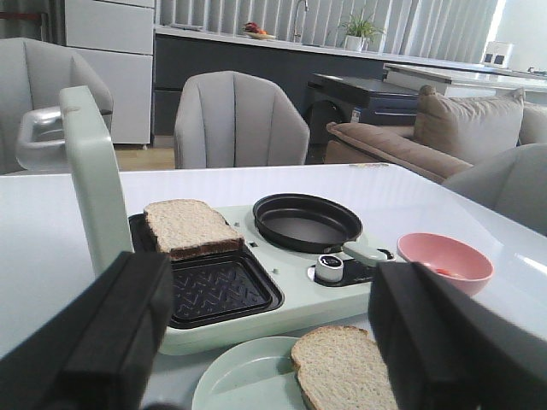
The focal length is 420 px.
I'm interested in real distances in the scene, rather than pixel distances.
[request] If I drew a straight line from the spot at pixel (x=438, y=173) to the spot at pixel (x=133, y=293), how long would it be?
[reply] 65.1 inches
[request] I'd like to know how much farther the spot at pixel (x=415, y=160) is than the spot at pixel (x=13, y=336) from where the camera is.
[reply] 49.7 inches
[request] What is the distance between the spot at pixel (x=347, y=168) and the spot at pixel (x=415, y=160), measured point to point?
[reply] 26.6 inches
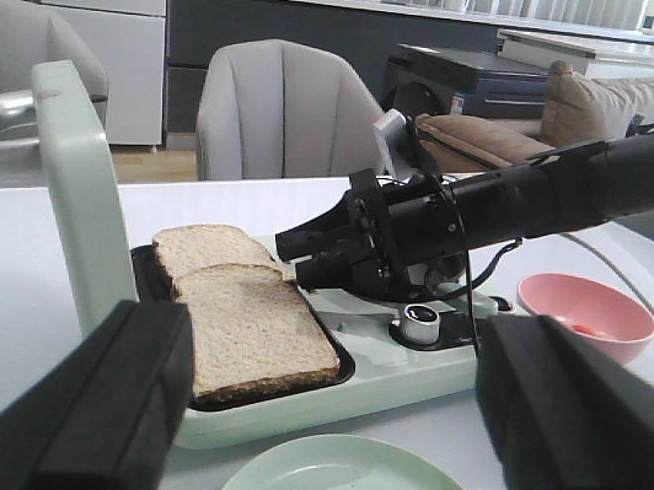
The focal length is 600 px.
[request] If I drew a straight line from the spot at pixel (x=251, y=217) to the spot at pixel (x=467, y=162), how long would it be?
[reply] 46.3 inches
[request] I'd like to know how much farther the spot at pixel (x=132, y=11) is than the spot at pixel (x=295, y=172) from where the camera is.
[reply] 60.8 inches
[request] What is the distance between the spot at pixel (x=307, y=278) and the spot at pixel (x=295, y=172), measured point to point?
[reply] 40.7 inches
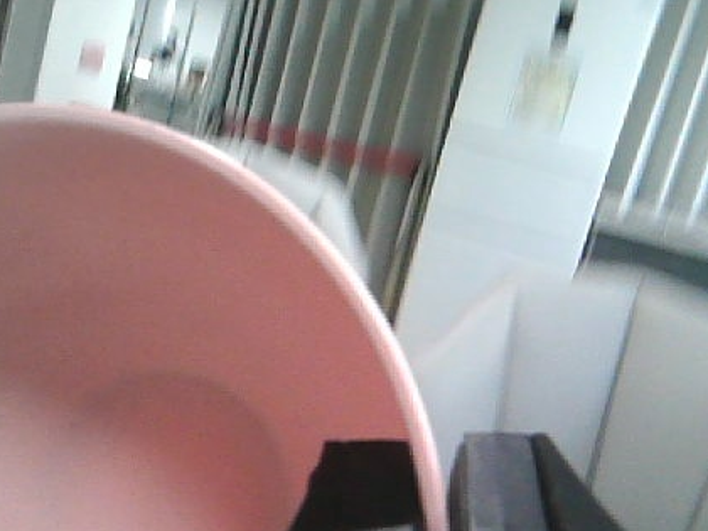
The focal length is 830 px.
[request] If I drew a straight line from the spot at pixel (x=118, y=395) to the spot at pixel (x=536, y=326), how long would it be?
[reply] 34.6 inches
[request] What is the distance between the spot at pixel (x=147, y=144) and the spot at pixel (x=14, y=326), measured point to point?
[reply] 2.2 inches
